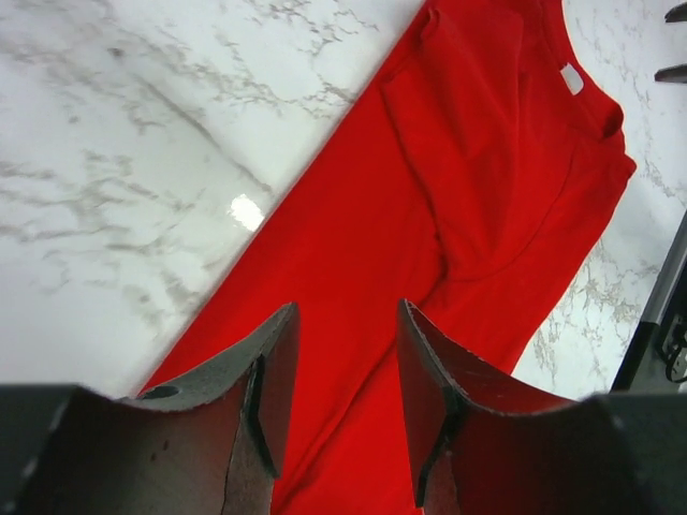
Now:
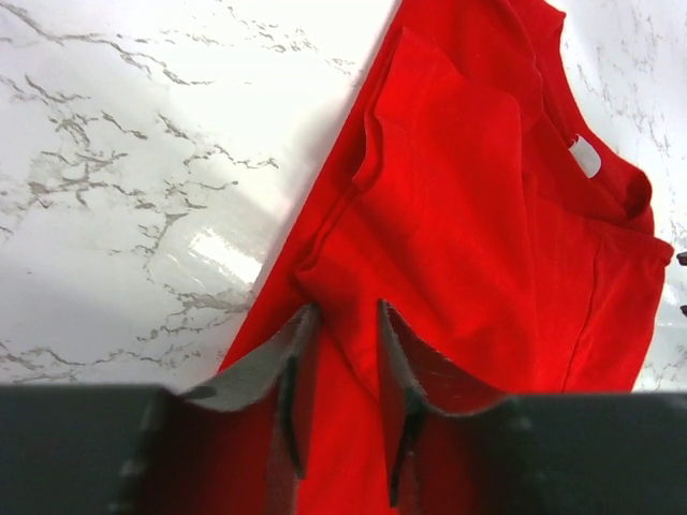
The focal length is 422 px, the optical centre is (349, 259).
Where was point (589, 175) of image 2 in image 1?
[573, 92]
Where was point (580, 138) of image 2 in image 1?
[569, 65]
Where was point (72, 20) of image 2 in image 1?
out of view
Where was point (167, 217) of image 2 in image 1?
[323, 40]
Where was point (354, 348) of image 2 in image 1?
[408, 142]
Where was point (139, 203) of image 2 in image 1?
[311, 28]
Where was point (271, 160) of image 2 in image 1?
[375, 25]
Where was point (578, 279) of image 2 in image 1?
[556, 163]
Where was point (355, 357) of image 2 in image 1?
[408, 148]
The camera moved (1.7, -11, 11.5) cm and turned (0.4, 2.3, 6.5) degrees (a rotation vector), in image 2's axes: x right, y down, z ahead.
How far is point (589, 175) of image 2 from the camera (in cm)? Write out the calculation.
Match in image 1: (573, 92)
Lens distortion: small
Corrected for the turn = (573, 92) rotated by (-0.4, -2.3, -6.5) degrees = (532, 76)
Disparity in y = 76 - 175 = -99 px
Pixels from centre = 76 - 259 = -183 px
Depth = (focal length * move down - pixels from centre * move ahead) / disparity = (422 * (-11) - (-183) * 11.5) / (-99) = (-4642 - (-2104.5)) / (-99) = -2537.5 / (-99) = 25.6 cm
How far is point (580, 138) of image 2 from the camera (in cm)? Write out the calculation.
Match in image 1: (569, 65)
Lens distortion: small
Corrected for the turn = (569, 65) rotated by (-0.4, -2.3, -6.5) degrees = (525, 50)
Disparity in y = 50 - 138 = -88 px
Pixels from centre = 50 - 259 = -209 px
Depth = (focal length * move down - pixels from centre * move ahead) / disparity = (422 * (-11) - (-209) * 11.5) / (-88) = (-4642 - (-2403.5)) / (-88) = -2238.5 / (-88) = 25.4 cm
